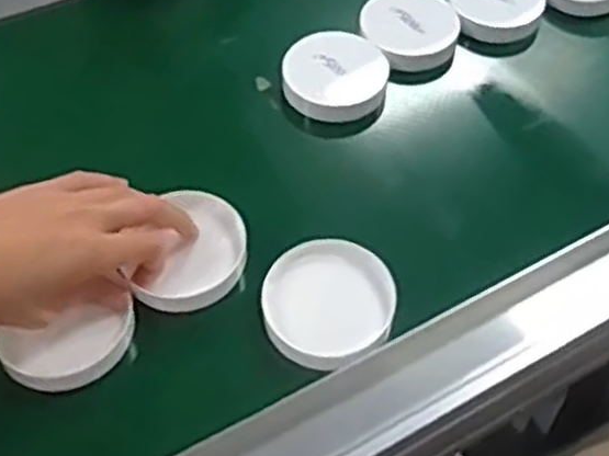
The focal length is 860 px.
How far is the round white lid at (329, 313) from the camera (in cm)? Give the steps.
Edge pixels: (260, 305), (396, 305)
Real size: about 8.1 cm
Size in pixels = 396 - 260 = 136 px
Distance from the camera = focal length * real size / size in pixels = 860 * 8.1 / 136 = 51.2 cm
